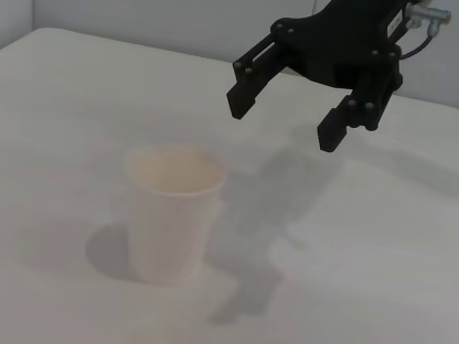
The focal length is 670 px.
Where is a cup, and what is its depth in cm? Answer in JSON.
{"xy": [172, 213], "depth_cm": 44.6}
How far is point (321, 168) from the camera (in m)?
0.69
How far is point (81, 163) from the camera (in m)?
0.62
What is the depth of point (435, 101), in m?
0.91
